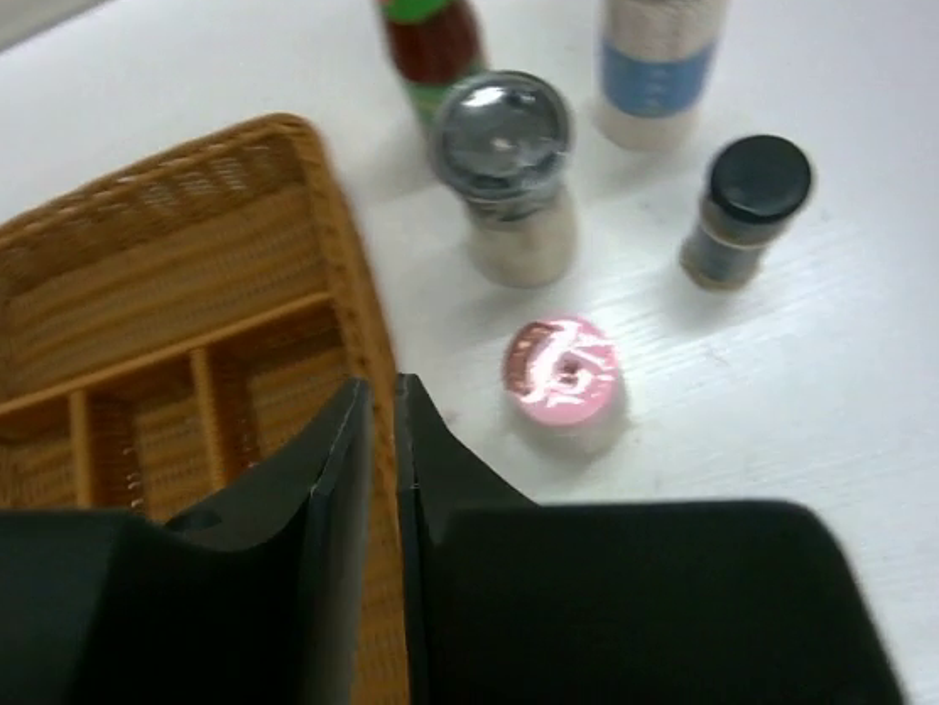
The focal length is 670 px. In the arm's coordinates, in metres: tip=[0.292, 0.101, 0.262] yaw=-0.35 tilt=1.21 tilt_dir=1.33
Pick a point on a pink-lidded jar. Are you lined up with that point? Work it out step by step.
Pink-lidded jar: at (561, 366)
Where the gripper would land if it went straight down: (525, 473)
Error right in the picture ≈ 0.031 m
Error up in the picture ≈ 0.035 m
Picture right, in the arm's axes = (cos(yaw), sin(yaw)) = (cos(-0.35), sin(-0.35)) = (0.939, -0.343)
Picture up, in the arm's axes = (-sin(yaw), cos(yaw)) = (0.343, 0.939)
Move = error right * picture right + error up * picture up = 0.031 * (0.939, -0.343) + 0.035 * (0.343, 0.939) = (0.041, 0.022) m
Goal = tip + move = (0.292, 0.101) + (0.041, 0.022) = (0.333, 0.123) m
Length of the move = sqrt(0.041^2 + 0.022^2) = 0.047 m
Lined up (within 0.02 m)? 0.047 >= 0.02, so no
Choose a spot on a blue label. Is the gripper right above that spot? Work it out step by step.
Blue label: at (644, 88)
Where the gripper would land if it went straight down: (525, 473)
Error right in the picture ≈ 0.083 m
Error up in the picture ≈ 0.184 m
Picture right, in the arm's axes = (cos(yaw), sin(yaw)) = (cos(-0.35), sin(-0.35)) = (0.939, -0.343)
Picture up, in the arm's axes = (-sin(yaw), cos(yaw)) = (0.343, 0.939)
Move = error right * picture right + error up * picture up = 0.083 * (0.939, -0.343) + 0.184 * (0.343, 0.939) = (0.141, 0.144) m
Goal = tip + move = (0.292, 0.101) + (0.141, 0.144) = (0.433, 0.245) m
Length of the move = sqrt(0.141^2 + 0.144^2) = 0.202 m
Lined up (within 0.02 m)? 0.202 >= 0.02, so no
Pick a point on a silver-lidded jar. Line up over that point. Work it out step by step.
Silver-lidded jar: at (500, 129)
Where the gripper would land if it went straight down: (525, 473)
Error right in the picture ≈ 0.016 m (measured parallel to the ground, though from here the point appears left of the landing spot)
Error up in the picture ≈ 0.133 m
Picture right, in the arm's axes = (cos(yaw), sin(yaw)) = (cos(-0.35), sin(-0.35)) = (0.939, -0.343)
Picture up, in the arm's axes = (-sin(yaw), cos(yaw)) = (0.343, 0.939)
Move = error right * picture right + error up * picture up = 0.016 * (0.939, -0.343) + 0.133 * (0.343, 0.939) = (0.061, 0.119) m
Goal = tip + move = (0.292, 0.101) + (0.061, 0.119) = (0.353, 0.220) m
Length of the move = sqrt(0.061^2 + 0.119^2) = 0.134 m
Lined up to begin with (within 0.02 m)? 0.134 >= 0.02, so no
